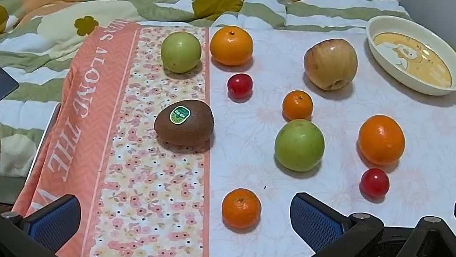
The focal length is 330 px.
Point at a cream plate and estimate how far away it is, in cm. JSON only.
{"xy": [412, 53], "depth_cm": 46.9}
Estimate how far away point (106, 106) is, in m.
0.405
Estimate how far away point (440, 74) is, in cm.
43.3
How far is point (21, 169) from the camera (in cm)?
64.7
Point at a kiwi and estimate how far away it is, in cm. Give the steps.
Pixel: (186, 123)
Edges: (154, 123), (213, 123)
Size in the image = 213 - 154 = 59 px
Real size ~ 6.2 cm
Depth = focal length * real size / size in the image = 330 * 6.2 / 59 = 34.7 cm
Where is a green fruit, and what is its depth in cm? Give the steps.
Pixel: (298, 140)
Edges: (291, 169), (308, 120)
Size in the image = sqrt((308 - 291)**2 + (169 - 120)**2) = 52 px
Real size ~ 5.2 cm
Depth = focal length * real size / size in the image = 330 * 5.2 / 52 = 33.0 cm
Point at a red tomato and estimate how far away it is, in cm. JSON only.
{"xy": [373, 182], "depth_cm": 29.3}
